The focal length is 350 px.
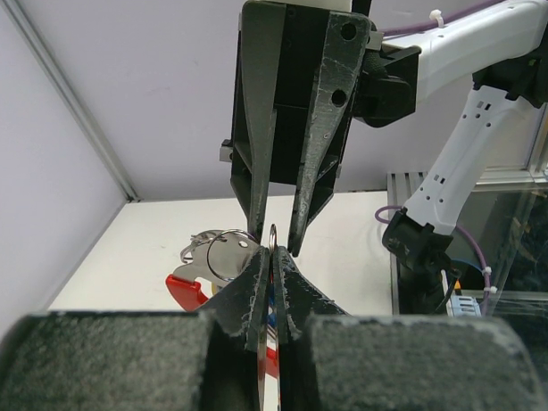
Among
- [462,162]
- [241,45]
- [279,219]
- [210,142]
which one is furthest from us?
[210,142]

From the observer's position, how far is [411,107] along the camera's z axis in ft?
1.01

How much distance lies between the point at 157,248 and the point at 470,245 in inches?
25.59

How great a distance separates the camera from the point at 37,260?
759mm

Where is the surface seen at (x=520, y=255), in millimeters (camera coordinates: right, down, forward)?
(421, 85, 589)

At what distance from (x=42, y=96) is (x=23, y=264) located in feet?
1.23

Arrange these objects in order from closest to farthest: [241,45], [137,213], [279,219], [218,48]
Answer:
[241,45], [218,48], [279,219], [137,213]

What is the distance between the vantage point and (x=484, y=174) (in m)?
0.75

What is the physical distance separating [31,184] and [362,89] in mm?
763

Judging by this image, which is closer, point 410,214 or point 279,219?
point 410,214

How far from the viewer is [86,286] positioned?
2.518 feet

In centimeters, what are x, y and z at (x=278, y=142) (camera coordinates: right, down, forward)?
(0.3, -3.8, 21.4)

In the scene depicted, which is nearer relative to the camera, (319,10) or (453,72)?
(319,10)

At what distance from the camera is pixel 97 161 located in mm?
937

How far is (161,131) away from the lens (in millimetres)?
859

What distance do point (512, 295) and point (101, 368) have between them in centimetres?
64.8

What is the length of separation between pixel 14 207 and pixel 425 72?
794mm

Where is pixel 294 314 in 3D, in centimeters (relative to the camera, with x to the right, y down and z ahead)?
(0.4, 2.4, 7.8)

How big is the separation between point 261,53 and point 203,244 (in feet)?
0.33

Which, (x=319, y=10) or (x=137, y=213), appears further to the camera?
(x=137, y=213)

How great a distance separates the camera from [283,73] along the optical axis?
7.60 inches

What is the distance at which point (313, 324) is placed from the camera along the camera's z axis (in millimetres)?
34

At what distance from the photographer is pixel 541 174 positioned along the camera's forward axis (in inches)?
28.00
